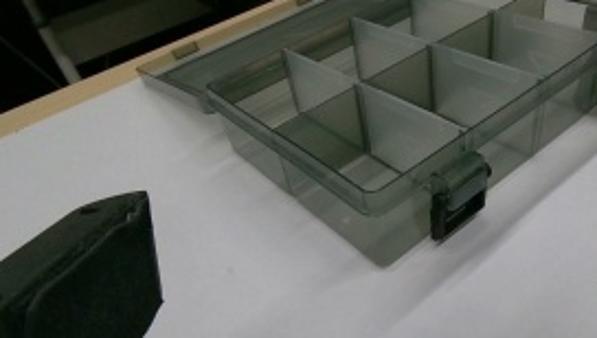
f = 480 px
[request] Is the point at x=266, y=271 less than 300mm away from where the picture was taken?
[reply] yep
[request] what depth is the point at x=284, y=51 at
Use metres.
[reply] The camera is 0.26m from the point at x=284, y=51.
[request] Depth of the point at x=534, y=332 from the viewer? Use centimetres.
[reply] About 15cm from the camera.
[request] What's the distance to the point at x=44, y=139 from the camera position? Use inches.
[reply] 13in or so.
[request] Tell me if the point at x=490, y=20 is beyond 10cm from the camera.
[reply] yep
